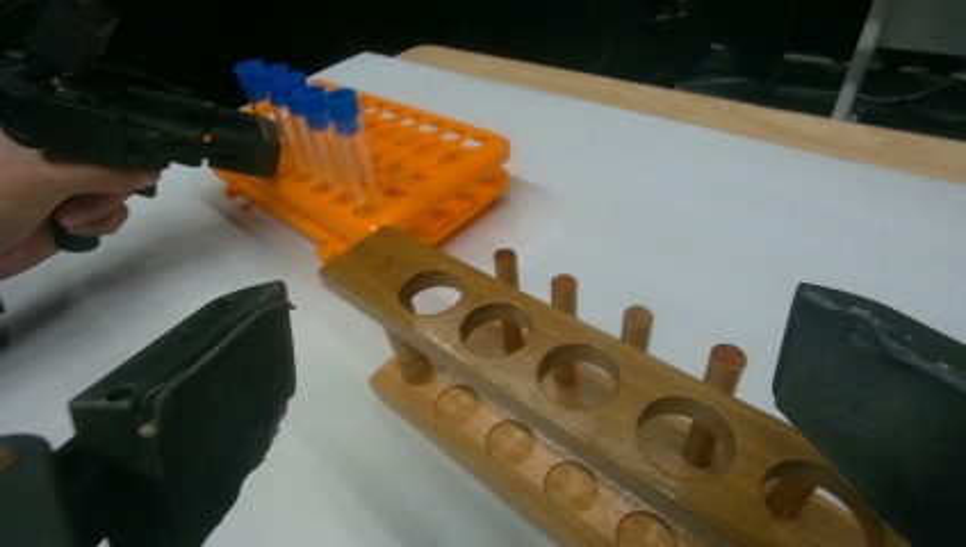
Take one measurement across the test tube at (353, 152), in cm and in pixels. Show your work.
True size ≈ 6.7 cm
Edge pixels: (338, 89), (368, 213)
Apparent size = √((368 - 338)² + (213 - 89)²) = 128 px
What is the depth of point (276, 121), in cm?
30.2
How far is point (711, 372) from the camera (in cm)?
15.2
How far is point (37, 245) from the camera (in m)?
0.288
